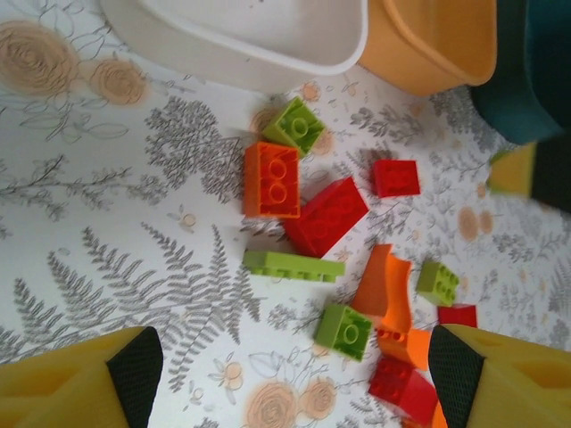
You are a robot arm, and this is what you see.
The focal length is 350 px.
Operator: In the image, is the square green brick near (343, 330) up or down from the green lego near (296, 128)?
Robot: Down
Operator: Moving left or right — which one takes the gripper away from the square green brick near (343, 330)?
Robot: Left
